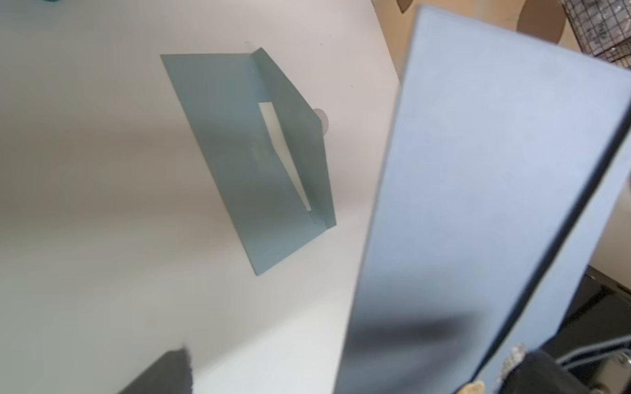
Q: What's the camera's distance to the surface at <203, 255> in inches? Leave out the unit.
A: 12.4
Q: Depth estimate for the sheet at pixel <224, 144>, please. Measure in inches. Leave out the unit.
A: 14.2
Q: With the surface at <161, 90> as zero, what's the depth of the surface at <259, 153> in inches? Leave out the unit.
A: 2.2
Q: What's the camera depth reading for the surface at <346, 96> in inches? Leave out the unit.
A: 21.2
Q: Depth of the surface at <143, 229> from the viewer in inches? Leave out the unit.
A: 11.5
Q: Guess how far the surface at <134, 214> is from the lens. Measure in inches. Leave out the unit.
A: 11.4
